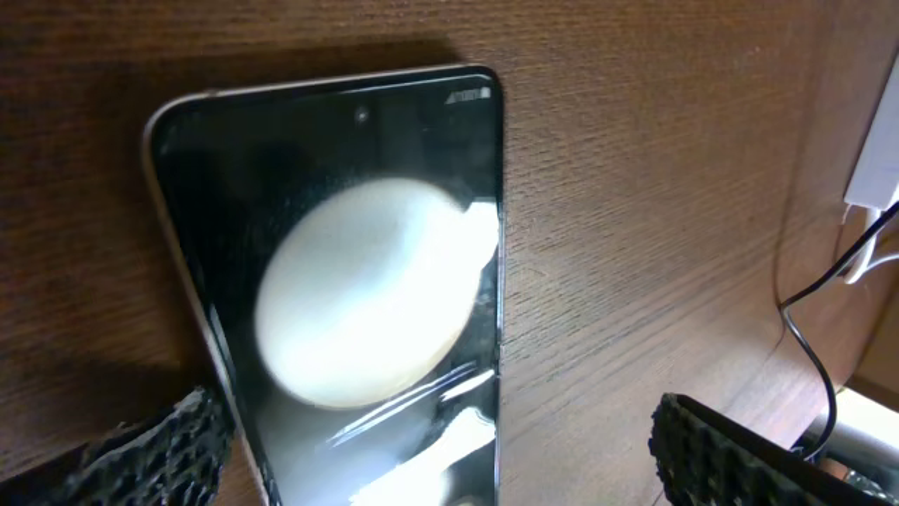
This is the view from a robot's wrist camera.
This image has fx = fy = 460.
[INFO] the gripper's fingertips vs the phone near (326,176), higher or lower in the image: lower
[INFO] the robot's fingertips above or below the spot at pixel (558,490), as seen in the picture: above
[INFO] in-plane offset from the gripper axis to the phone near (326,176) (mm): left by 23, up by 47
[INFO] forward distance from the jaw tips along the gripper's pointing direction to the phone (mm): 13
